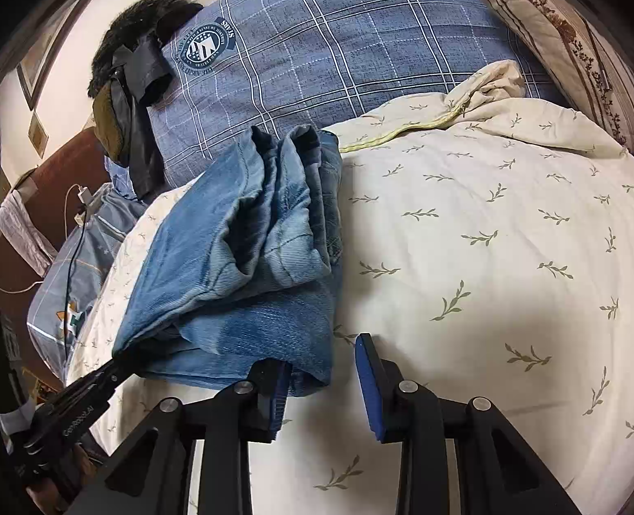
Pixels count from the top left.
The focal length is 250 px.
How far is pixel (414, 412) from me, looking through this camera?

Approx. 6.3 cm

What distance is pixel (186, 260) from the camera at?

Approx. 13.8 cm

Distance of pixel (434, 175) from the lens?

Approx. 19.9 cm

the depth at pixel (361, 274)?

Approx. 16.0 cm

